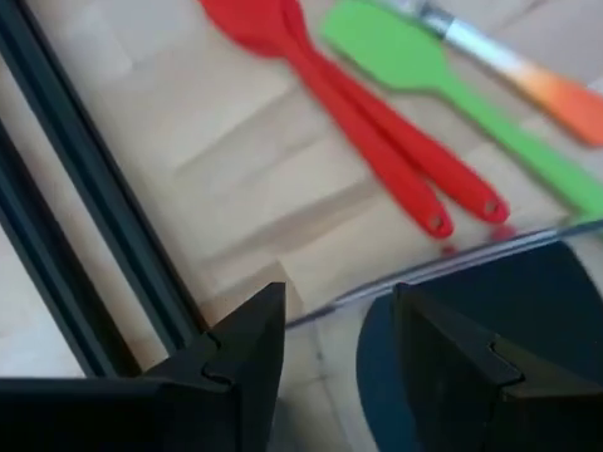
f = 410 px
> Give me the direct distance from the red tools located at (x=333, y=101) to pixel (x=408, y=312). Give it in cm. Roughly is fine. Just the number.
15
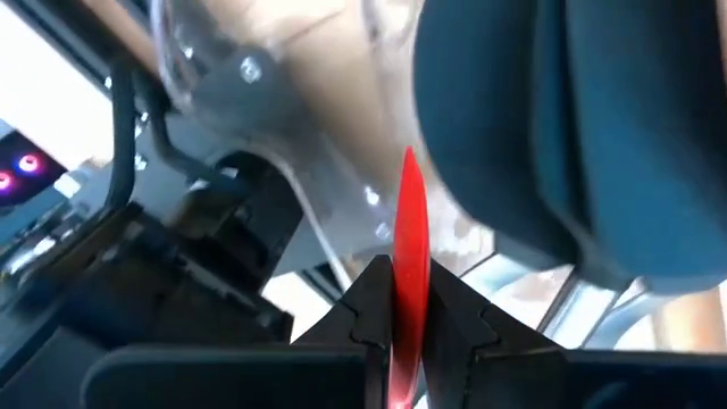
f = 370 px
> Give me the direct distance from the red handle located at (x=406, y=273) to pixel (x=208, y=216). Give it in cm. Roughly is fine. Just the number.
10
